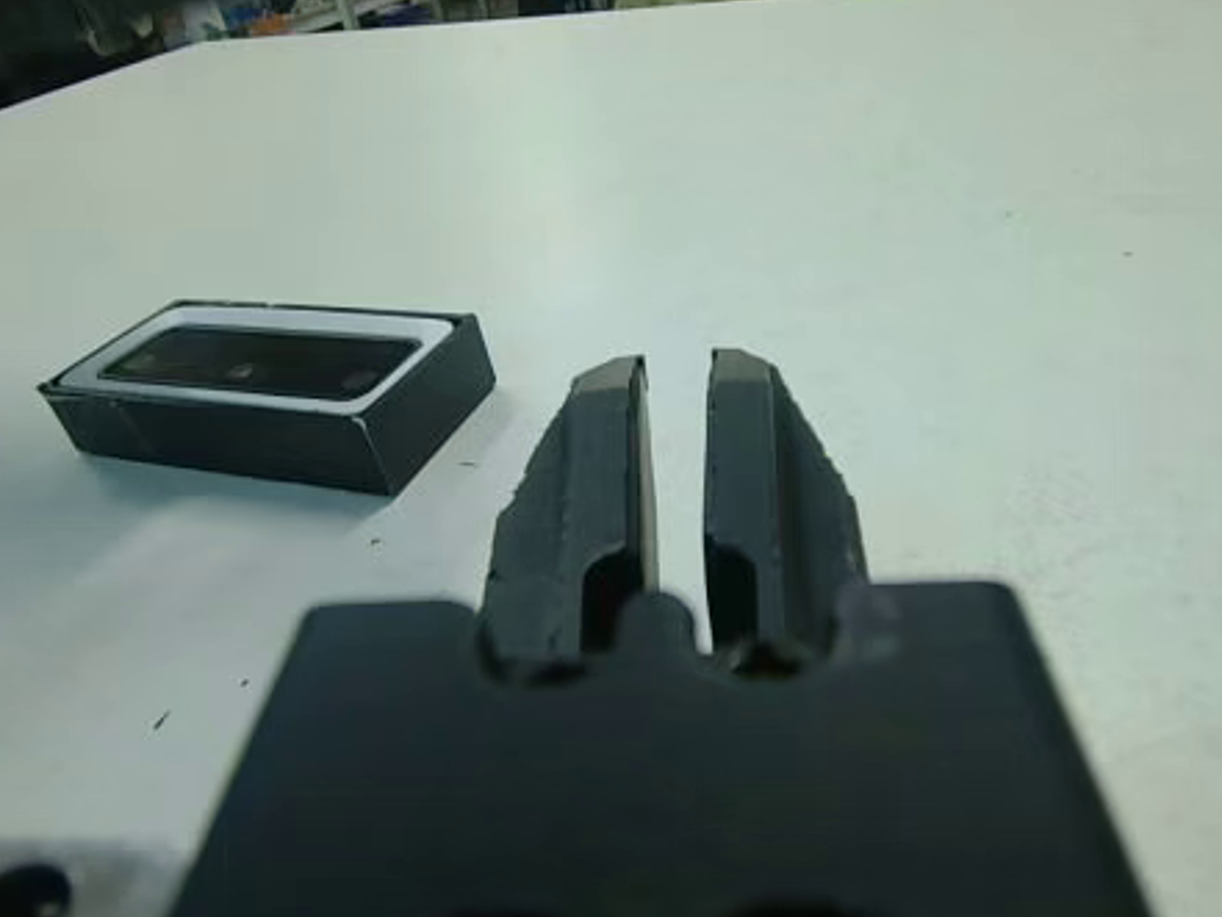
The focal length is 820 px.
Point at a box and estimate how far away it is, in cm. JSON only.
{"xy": [333, 397], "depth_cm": 18.9}
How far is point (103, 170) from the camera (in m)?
0.496
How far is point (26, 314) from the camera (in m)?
0.319
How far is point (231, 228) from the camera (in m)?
0.373
